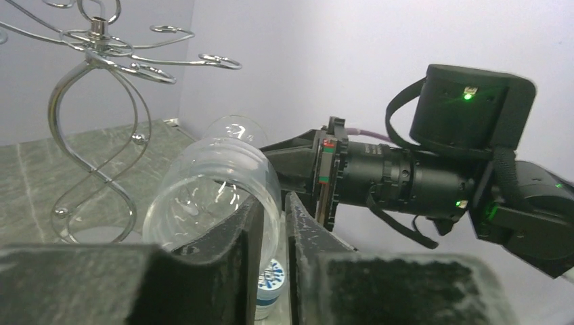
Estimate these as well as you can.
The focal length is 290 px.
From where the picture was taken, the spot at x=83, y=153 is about 61.0 centimeters away.
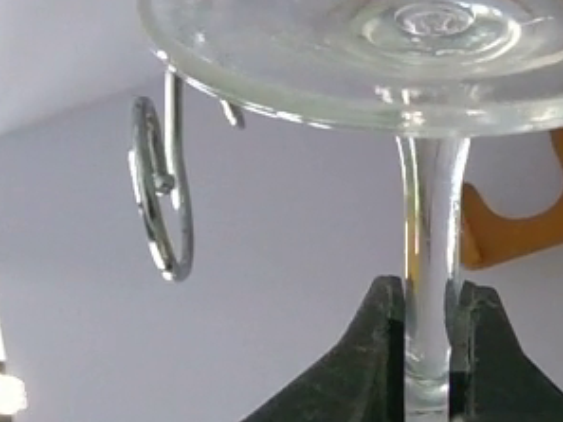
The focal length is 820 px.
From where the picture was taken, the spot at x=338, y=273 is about 95.9 centimeters away.
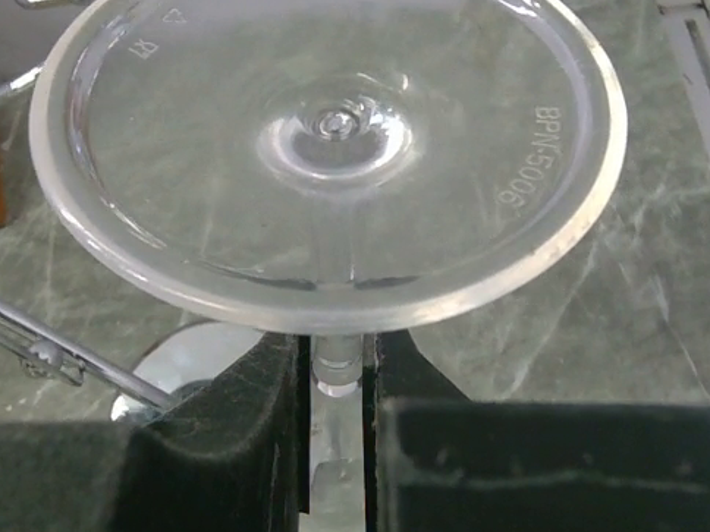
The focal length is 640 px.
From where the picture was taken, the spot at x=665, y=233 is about 43.6 centimeters away.
